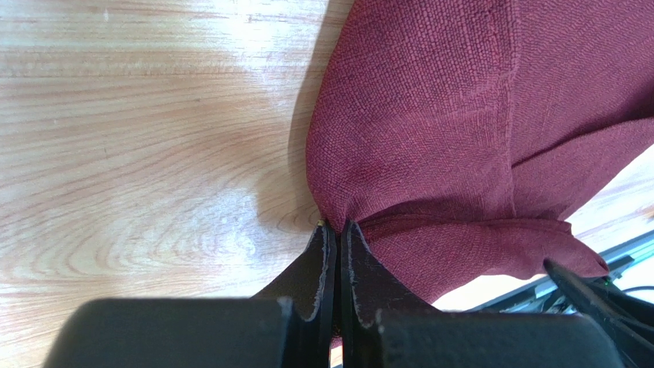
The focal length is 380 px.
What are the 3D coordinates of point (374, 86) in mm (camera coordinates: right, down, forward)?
(15, -31, 118)

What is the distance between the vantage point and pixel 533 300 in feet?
1.246

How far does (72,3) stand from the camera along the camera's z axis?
0.253 feet

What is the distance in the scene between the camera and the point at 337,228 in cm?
13.2

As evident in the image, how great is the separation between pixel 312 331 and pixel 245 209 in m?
0.097

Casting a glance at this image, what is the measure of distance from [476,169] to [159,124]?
13.7 cm

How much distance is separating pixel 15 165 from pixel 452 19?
4.92 inches

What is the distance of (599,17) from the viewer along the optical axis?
0.151 m

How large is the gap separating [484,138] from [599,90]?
0.272ft

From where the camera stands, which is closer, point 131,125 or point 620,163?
point 131,125

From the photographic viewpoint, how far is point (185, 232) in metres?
0.130

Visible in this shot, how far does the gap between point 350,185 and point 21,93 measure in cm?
9.6

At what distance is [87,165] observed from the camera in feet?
0.329

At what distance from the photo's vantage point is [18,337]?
127mm

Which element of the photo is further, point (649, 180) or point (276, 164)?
point (649, 180)

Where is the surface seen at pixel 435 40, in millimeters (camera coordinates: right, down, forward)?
(34, -45, 116)

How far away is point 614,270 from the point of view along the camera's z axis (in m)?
0.512

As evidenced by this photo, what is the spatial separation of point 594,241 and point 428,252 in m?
0.340

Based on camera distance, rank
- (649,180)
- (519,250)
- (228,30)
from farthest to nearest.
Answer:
1. (649,180)
2. (519,250)
3. (228,30)

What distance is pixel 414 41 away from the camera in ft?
0.372

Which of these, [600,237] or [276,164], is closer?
[276,164]

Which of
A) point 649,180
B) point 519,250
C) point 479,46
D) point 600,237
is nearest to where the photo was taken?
point 479,46

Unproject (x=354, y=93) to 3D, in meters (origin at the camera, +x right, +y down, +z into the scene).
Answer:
(0.009, -0.029, 0.118)
